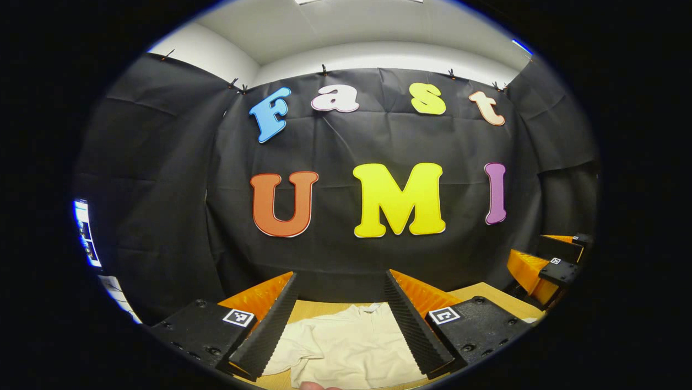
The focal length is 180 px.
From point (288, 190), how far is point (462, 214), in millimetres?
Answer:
Straight line: 699 millimetres.
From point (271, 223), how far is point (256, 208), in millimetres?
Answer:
Straight line: 103 millimetres.
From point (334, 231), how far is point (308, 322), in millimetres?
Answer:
Straight line: 383 millimetres.
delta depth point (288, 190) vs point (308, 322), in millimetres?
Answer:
262 millimetres, approximately.
